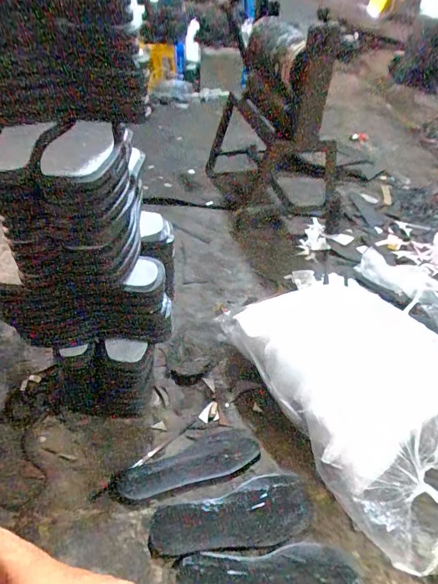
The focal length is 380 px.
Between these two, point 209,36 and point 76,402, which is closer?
point 76,402

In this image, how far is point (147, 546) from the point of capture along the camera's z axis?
50.3cm

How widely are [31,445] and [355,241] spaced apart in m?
0.961

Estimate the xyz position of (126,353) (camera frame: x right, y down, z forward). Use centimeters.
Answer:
(-15.1, 10.0, 62.4)

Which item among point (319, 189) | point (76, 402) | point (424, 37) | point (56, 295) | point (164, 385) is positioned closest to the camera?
point (56, 295)

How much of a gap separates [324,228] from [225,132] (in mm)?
468

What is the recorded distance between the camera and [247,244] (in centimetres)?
106.6

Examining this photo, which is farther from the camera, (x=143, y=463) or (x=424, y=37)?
(x=424, y=37)

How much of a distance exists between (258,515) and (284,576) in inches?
2.95

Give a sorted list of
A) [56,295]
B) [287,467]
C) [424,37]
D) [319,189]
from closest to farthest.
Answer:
1. [56,295]
2. [287,467]
3. [319,189]
4. [424,37]

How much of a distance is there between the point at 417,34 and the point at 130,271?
2580 millimetres

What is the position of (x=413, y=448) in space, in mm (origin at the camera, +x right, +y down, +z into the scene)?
(255, 205, 501)

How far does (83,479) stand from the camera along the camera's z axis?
58.5 centimetres

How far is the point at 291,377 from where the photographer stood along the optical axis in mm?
619

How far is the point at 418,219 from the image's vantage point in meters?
1.213

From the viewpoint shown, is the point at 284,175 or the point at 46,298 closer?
the point at 46,298

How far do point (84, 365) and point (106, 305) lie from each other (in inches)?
6.25

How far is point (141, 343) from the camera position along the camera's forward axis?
2.080ft

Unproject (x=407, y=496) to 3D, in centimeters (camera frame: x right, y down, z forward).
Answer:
(22.9, 24.9, 46.6)

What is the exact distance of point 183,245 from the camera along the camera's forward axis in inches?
42.04

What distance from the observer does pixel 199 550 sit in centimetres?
50.6

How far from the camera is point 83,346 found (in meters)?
0.626

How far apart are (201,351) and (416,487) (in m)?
0.456
